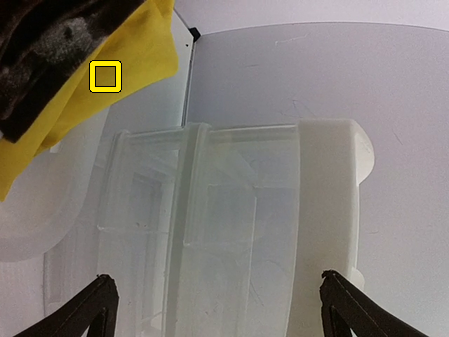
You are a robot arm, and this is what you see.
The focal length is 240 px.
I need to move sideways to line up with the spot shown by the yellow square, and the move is 4.7 centimetres left.
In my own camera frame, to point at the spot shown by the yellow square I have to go up.
